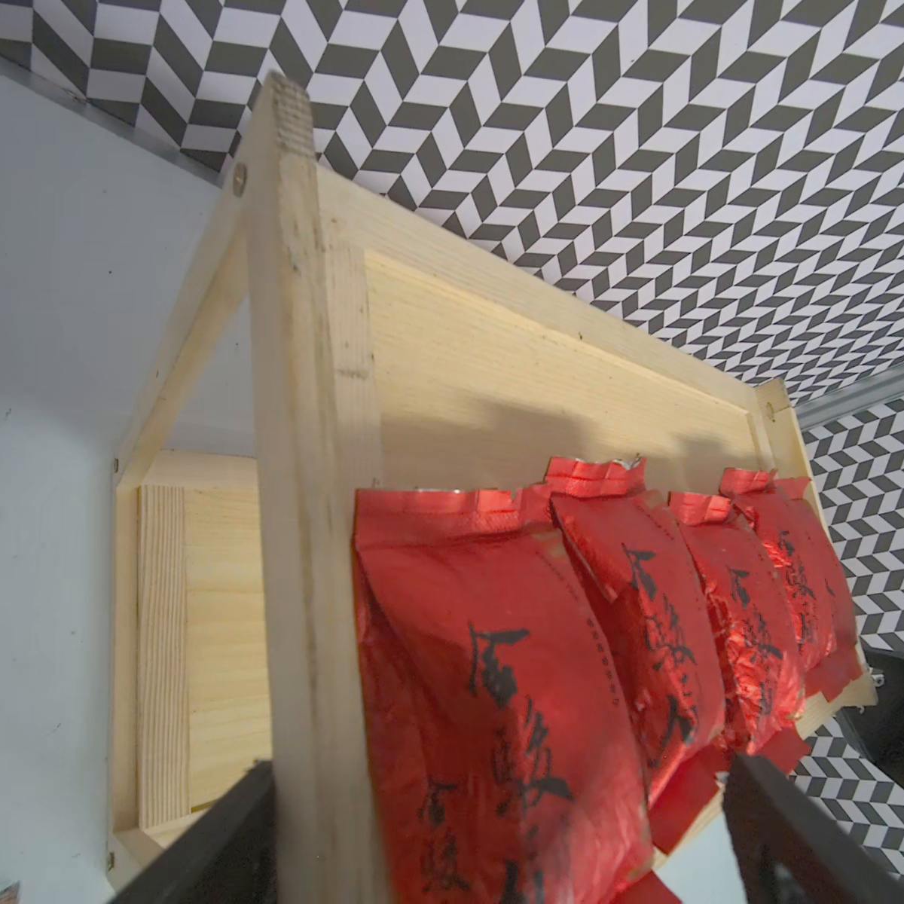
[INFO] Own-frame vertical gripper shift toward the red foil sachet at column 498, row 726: up
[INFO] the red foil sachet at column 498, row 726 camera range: 8.0 cm
